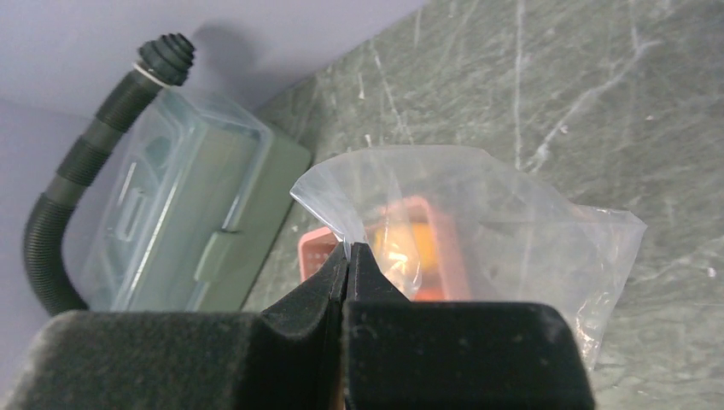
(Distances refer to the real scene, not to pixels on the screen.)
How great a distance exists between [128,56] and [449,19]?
19.74 inches

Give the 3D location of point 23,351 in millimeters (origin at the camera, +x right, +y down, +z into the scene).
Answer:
(-547, 235, 582)

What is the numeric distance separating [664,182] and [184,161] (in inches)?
21.71

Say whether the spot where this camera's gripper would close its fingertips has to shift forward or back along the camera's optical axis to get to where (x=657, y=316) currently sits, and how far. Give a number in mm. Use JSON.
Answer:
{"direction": "forward", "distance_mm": 193}

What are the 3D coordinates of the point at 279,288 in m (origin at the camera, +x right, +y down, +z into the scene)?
(-0.157, 0.150, 0.655)

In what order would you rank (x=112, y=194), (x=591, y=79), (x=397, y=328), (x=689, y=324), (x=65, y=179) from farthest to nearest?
1. (x=112, y=194)
2. (x=65, y=179)
3. (x=591, y=79)
4. (x=689, y=324)
5. (x=397, y=328)

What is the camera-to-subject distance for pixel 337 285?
3.76 inches

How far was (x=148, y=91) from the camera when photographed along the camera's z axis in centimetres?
51.7

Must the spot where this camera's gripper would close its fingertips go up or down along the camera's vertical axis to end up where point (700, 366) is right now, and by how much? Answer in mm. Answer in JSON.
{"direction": "down", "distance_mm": 124}

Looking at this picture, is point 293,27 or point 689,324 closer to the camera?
point 689,324

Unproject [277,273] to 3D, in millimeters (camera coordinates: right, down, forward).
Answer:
(-163, 126, 661)

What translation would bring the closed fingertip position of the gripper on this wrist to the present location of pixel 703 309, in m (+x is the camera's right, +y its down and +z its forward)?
(0.303, 0.076, 0.176)

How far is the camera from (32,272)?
1.758 ft

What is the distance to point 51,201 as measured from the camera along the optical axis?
52.0 centimetres

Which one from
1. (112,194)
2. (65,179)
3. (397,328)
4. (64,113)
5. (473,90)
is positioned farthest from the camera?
(64,113)

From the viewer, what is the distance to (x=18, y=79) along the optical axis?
606 mm

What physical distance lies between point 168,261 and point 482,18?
562 millimetres

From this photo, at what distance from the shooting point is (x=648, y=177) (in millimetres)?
360

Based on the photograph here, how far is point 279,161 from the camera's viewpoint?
0.579m

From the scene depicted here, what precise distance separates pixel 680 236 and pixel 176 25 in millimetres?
668

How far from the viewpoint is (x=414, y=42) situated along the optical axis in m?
0.547

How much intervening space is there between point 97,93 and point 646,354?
88.6 centimetres

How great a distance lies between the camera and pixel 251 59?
0.627 metres

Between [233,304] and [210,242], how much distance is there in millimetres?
179

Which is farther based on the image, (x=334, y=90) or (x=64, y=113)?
(x=64, y=113)

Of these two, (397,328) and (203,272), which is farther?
(203,272)

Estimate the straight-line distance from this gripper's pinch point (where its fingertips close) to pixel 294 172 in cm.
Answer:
48.9
